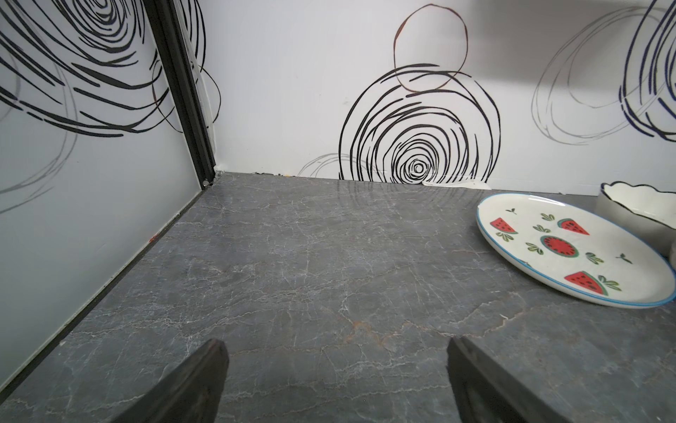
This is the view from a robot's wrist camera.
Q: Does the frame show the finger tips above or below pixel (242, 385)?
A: In the frame, the finger tips are above pixel (242, 385).
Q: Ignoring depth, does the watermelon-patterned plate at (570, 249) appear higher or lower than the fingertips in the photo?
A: In the photo, the watermelon-patterned plate at (570, 249) appears higher than the fingertips.
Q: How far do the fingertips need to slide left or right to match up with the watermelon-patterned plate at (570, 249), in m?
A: That's 0.313 m right.
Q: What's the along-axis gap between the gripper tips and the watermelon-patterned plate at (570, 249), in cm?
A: About 19.8 cm.
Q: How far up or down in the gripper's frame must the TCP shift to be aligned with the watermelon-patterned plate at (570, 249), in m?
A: It's 0.092 m down.
